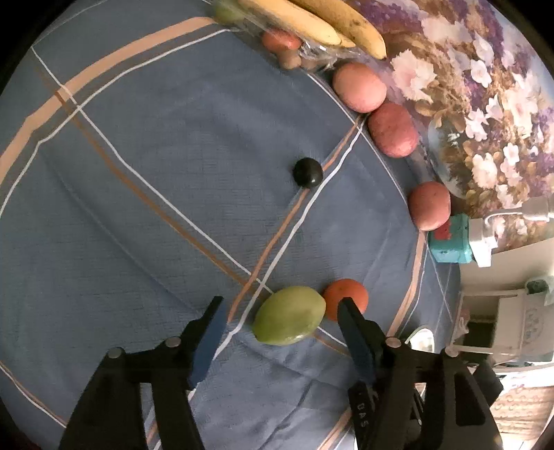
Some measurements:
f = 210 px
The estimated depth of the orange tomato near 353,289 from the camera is 161 mm.
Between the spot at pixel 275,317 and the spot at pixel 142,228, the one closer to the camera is the spot at pixel 142,228.
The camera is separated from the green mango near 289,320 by 130 mm.
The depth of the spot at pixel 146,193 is 112 mm.
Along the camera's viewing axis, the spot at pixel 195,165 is 129 mm out.
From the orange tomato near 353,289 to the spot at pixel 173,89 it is 216 mm.
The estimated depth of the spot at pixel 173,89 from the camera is 118 mm.
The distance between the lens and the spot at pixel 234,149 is 144 mm.
